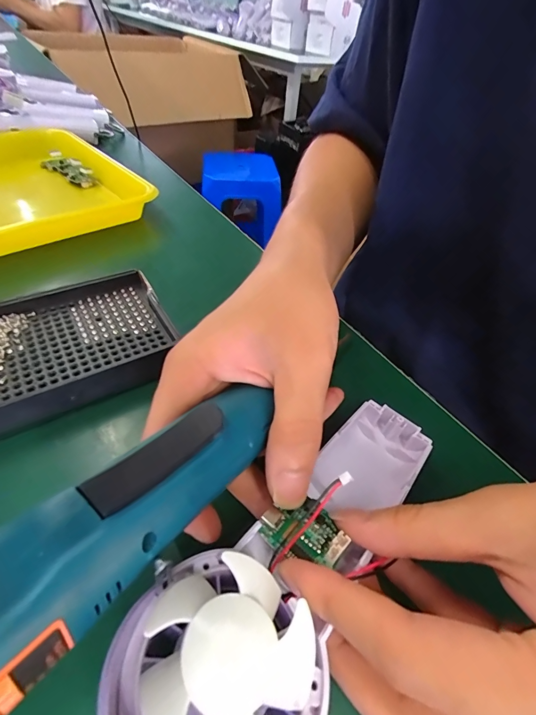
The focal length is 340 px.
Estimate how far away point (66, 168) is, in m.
0.398
